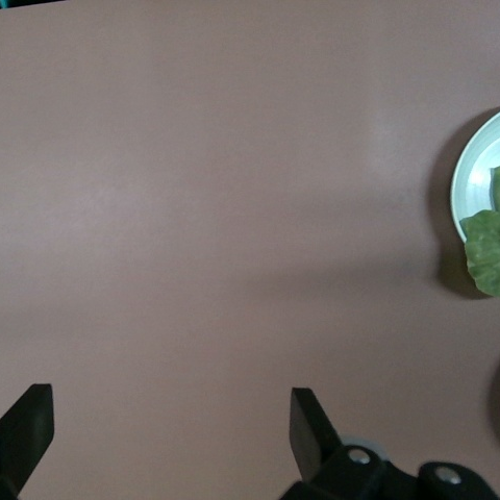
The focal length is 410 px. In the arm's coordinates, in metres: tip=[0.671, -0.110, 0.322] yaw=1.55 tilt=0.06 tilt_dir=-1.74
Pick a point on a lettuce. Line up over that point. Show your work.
Lettuce: pixel (497, 233)
Where the gripper would land: (207, 284)
Error right in the picture: about 0.321 m
Error up in the picture: about 0.058 m
Picture right, in the arm's axes = (cos(yaw), sin(yaw)) = (cos(1.55), sin(1.55)) = (0.021, 1.000)
Picture up, in the arm's axes = (-sin(yaw), cos(yaw)) = (-1.000, 0.021)
Move = error right * picture right + error up * picture up = 0.321 * (0.021, 1.000) + 0.058 * (-1.000, 0.021) = (-0.051, 0.322) m
Target = tip + move = (0.671, -0.110) + (-0.051, 0.322) = (0.620, 0.212) m
Distance to move = sqrt((-0.051)^2 + 0.322^2) = 0.326 m
Already lined up (within 0.02 m)? 0.326 >= 0.02, so no
